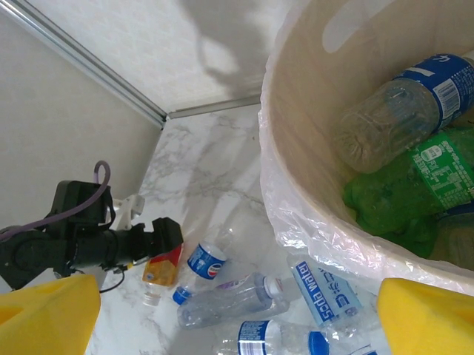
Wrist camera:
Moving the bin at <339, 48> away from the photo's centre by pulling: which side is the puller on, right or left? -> right
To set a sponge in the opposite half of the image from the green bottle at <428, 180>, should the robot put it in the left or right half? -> left
